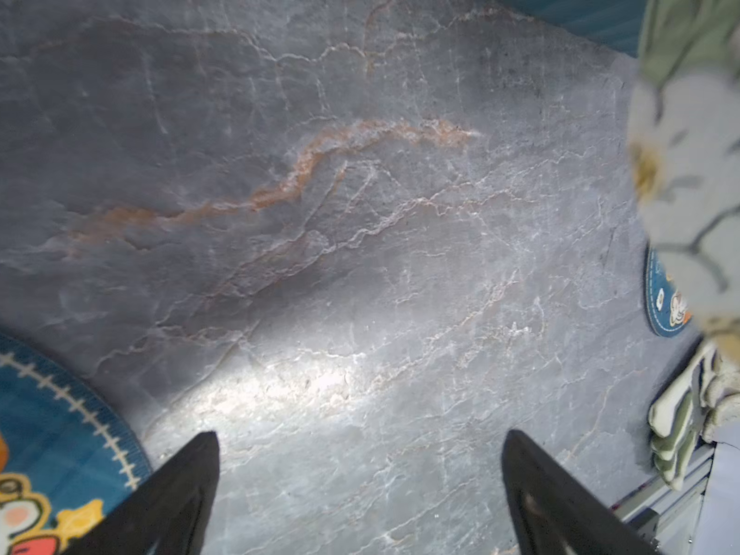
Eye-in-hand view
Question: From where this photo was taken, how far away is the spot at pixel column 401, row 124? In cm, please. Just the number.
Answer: 13.9

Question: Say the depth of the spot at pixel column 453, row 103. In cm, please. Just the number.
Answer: 15.2

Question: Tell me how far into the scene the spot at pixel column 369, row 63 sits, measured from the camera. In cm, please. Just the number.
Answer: 12.7

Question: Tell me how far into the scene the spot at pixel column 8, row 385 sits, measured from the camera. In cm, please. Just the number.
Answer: 8.4

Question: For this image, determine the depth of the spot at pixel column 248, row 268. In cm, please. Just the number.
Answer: 11.5

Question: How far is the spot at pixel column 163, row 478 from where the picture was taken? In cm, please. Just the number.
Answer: 7.1

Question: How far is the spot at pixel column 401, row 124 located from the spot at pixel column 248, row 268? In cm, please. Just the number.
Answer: 8.9

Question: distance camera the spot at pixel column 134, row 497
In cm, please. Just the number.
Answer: 6.6

